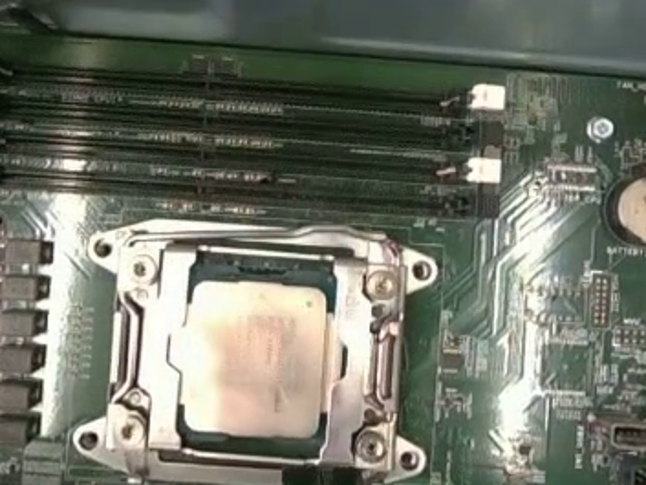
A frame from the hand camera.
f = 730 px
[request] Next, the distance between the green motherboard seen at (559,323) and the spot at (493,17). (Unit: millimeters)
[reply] 93 mm.
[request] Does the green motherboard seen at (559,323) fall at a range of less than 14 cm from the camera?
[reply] No.
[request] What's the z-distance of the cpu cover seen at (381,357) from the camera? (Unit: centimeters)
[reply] 21.0 cm.
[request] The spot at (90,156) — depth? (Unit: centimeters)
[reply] 20.8 cm.
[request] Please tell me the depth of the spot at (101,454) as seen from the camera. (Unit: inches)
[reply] 8.2 in.
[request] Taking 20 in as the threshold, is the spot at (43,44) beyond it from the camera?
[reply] No.
